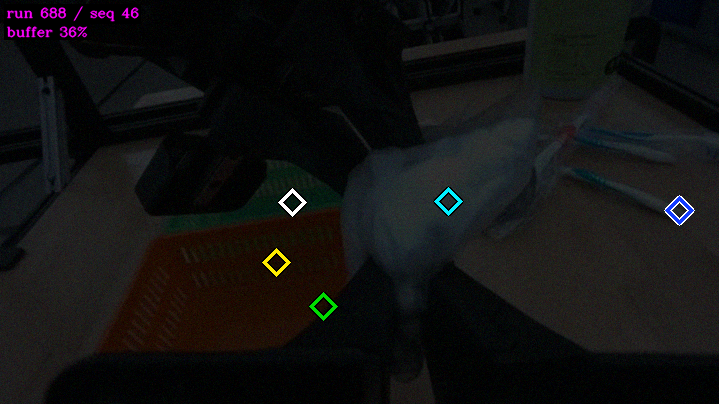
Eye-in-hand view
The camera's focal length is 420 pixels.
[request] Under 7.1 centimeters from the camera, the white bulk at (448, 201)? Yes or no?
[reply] no
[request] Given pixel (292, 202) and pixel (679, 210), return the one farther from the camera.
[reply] Farther: pixel (292, 202)
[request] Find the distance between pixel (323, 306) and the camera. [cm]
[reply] Maybe 30 centimeters.
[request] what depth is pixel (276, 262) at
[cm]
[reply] Pixel (276, 262) sits about 32 centimeters away.
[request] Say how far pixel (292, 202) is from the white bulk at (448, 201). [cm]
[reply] Somewhere around 31 centimeters.
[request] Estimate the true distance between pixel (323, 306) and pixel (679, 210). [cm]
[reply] roughly 28 centimeters
